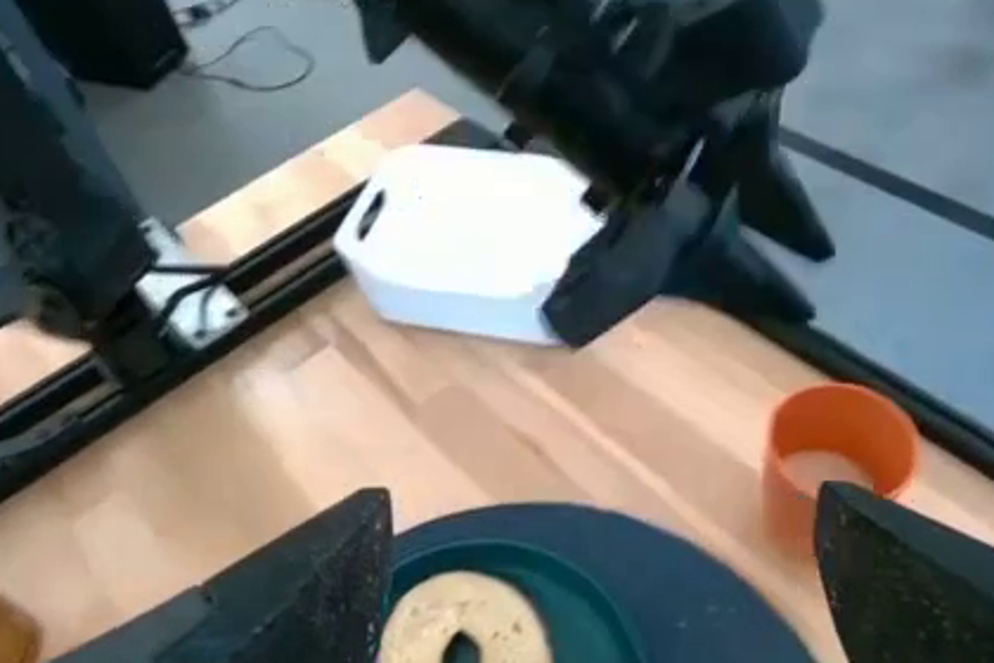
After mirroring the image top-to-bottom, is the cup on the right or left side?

right

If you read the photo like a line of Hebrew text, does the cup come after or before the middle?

before

